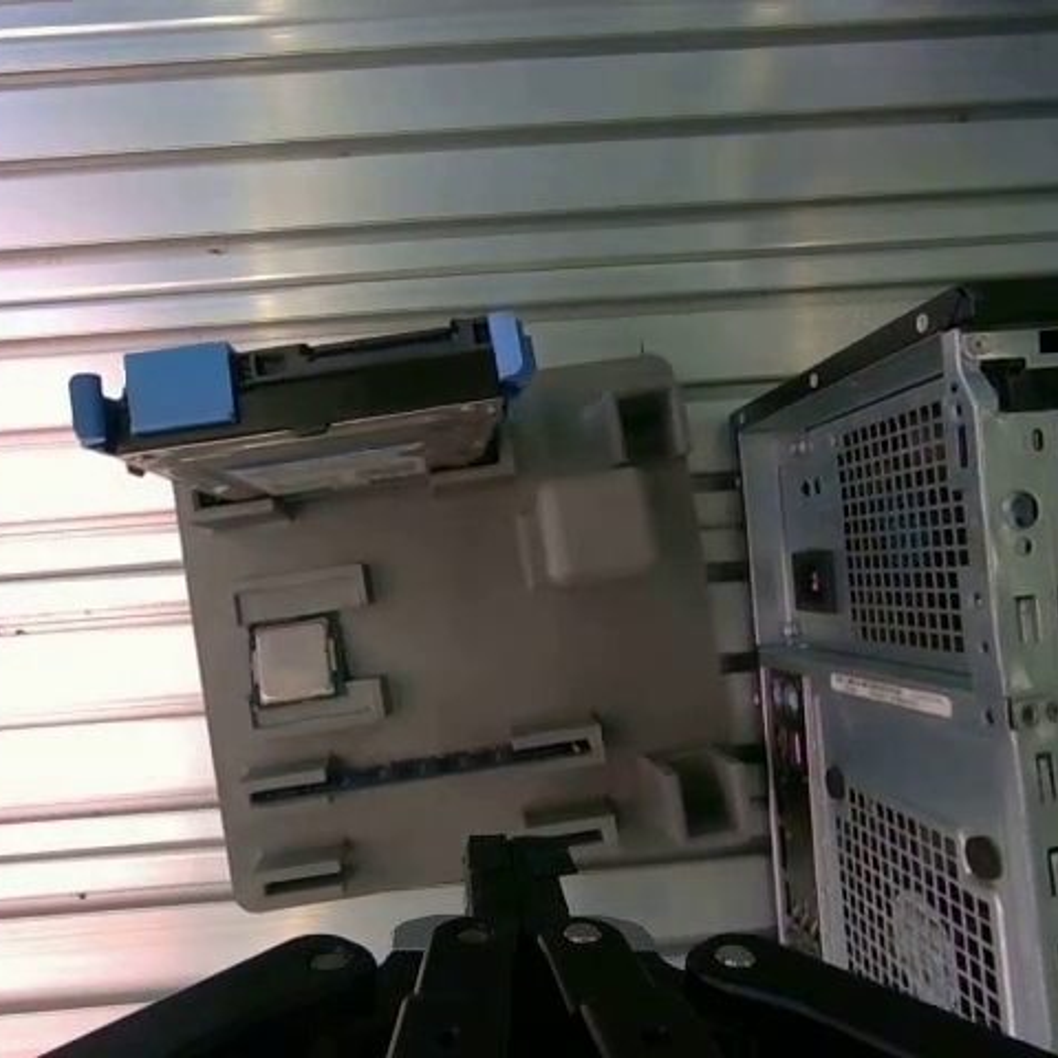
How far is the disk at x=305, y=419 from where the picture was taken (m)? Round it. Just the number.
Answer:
0.22
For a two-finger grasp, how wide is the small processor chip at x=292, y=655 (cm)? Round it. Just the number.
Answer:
4
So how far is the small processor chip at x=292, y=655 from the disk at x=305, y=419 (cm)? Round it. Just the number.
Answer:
16
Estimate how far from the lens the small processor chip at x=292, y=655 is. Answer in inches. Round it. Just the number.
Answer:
14
